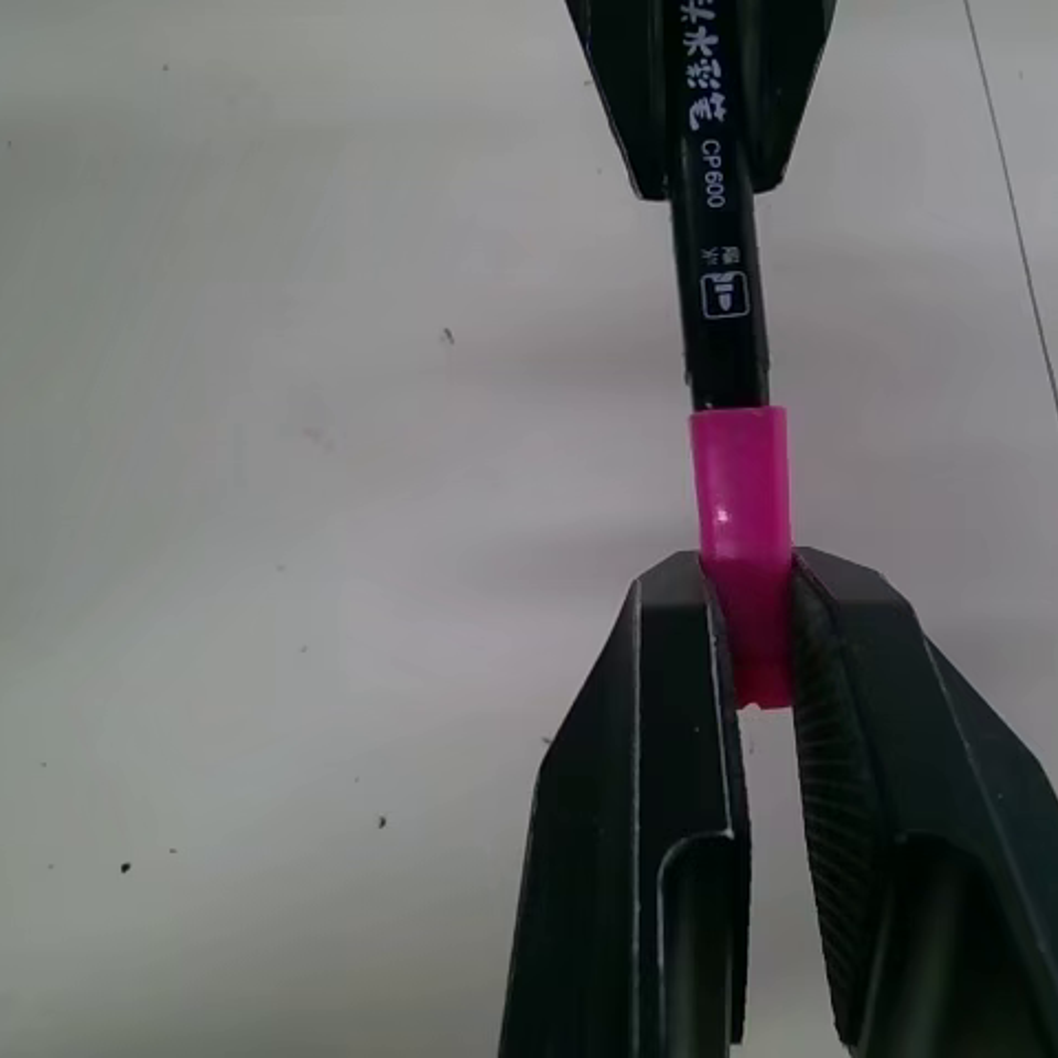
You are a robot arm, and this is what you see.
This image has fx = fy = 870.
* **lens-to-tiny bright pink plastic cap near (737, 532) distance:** 0.094 metres
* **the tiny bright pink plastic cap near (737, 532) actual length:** 0.032 metres
